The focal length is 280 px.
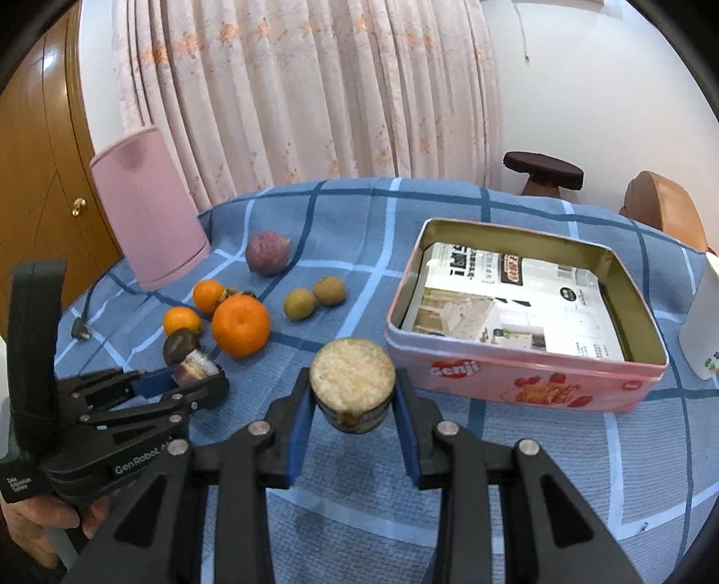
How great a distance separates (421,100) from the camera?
121.0cm

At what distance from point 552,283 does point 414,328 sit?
15.2 cm

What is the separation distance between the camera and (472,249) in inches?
9.83

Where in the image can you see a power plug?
(80,330)

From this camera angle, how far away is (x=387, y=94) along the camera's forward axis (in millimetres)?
1061

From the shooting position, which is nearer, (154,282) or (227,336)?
(227,336)

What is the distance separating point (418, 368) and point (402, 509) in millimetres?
81

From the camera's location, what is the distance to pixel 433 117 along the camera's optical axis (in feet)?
4.299

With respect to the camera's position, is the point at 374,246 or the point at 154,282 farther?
the point at 154,282

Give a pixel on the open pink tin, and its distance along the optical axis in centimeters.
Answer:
(516, 378), 13.0 centimeters

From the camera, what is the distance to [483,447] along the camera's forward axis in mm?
69

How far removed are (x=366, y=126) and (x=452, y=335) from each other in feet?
4.172

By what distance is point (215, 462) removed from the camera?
0.207 feet

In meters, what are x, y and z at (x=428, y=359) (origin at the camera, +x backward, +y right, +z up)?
(-0.147, 0.043, -0.029)

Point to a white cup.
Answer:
(705,323)

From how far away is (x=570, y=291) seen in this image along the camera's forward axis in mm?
202

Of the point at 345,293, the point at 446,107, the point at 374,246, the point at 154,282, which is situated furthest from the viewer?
the point at 446,107

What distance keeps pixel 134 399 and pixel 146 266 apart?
0.216m

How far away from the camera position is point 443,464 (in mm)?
65

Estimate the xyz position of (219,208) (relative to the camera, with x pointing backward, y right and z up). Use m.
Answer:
(-0.397, -0.218, 0.164)
